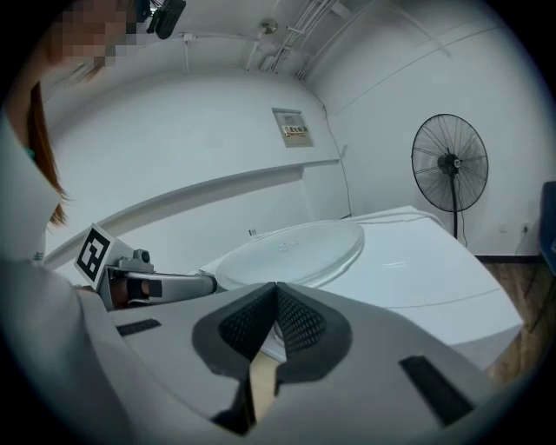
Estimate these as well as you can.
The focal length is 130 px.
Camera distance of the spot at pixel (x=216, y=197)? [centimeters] Around 112.1 cm.
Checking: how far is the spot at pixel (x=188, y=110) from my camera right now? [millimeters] I'd say 882 mm.
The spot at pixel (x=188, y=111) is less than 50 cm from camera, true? No.
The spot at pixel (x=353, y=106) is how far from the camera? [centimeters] Depth: 121.4 cm.
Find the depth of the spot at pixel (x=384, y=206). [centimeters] It's 132.8 cm away.
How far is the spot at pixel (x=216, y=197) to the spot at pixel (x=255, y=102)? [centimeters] Close to 116.2 cm.
